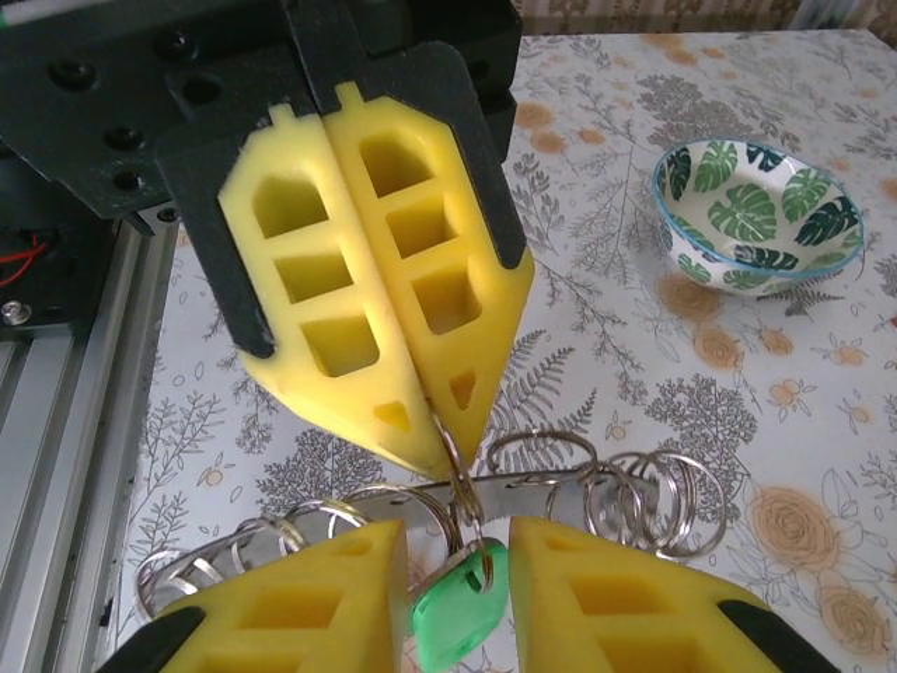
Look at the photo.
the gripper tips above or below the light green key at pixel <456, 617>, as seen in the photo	Above
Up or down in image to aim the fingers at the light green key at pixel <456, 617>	Down
